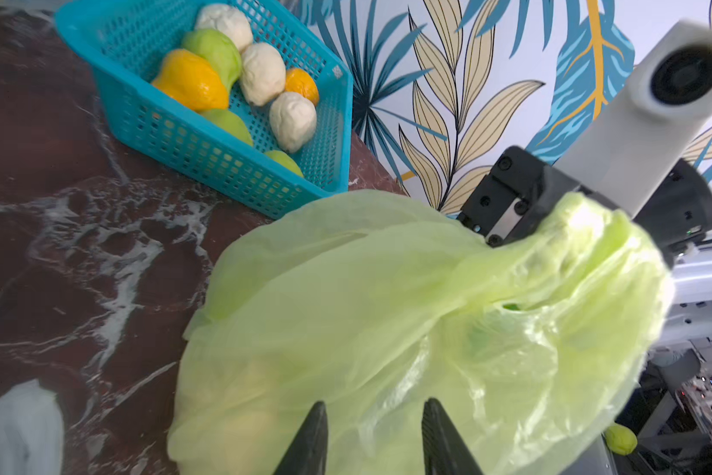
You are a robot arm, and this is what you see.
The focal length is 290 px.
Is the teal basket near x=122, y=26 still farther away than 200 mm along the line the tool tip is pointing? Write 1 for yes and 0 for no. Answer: 1
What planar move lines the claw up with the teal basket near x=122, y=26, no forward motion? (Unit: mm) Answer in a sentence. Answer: The alignment correction needed for the teal basket near x=122, y=26 in the gripper's frame is 239 mm to the left and 137 mm up.
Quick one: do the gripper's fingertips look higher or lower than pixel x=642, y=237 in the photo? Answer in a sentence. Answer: In the photo, the gripper's fingertips appear lower than pixel x=642, y=237.
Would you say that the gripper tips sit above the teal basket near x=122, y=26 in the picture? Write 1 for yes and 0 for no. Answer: 0.
